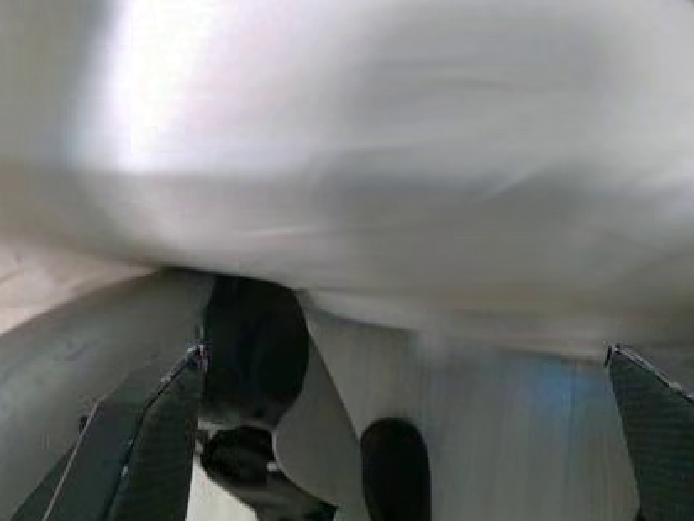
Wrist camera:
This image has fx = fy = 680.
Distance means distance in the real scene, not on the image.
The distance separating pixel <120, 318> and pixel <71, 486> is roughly 23 centimetres.
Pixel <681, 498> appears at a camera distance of 9 centimetres.
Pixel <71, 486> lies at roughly 8 centimetres from the camera.
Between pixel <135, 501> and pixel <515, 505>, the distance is 60 centimetres.
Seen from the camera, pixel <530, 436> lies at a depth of 62 centimetres.
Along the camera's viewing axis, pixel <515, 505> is 61 centimetres out.
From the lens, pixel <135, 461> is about 8 centimetres away.
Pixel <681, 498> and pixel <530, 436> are 56 centimetres apart.
